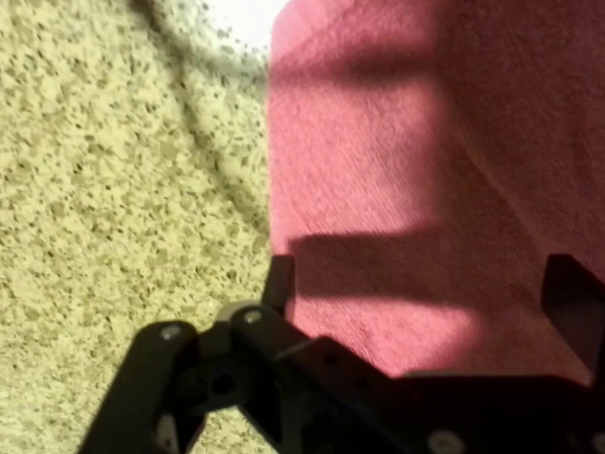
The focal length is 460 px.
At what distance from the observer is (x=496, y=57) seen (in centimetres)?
15.5

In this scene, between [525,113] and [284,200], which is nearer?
[525,113]

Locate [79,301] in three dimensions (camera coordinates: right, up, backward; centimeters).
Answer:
(-10.8, -3.6, -23.2)

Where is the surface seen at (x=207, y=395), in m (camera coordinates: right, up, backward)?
(-0.023, -0.041, -0.114)

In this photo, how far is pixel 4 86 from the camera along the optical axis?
195mm

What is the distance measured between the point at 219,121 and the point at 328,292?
0.271ft

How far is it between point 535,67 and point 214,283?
157 millimetres

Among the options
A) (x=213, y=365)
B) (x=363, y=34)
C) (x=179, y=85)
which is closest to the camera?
(x=213, y=365)

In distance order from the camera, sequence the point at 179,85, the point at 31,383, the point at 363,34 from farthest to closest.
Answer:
the point at 31,383
the point at 179,85
the point at 363,34

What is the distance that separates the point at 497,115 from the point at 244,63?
9.5 centimetres

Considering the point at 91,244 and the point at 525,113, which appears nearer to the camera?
the point at 525,113

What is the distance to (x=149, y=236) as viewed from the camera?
0.211m

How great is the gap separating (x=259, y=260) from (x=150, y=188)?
5.6cm

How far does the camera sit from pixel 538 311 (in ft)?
0.591

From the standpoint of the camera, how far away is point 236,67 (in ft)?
0.576

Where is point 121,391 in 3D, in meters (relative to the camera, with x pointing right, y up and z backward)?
(-0.034, -0.031, -0.090)

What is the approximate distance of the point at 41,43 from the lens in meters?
0.186

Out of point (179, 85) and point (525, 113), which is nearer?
point (525, 113)

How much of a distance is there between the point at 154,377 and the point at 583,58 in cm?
16.1

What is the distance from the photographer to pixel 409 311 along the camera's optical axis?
192 mm

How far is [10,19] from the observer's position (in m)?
0.184

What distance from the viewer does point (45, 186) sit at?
8.29 inches

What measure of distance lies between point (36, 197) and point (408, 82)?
0.549ft
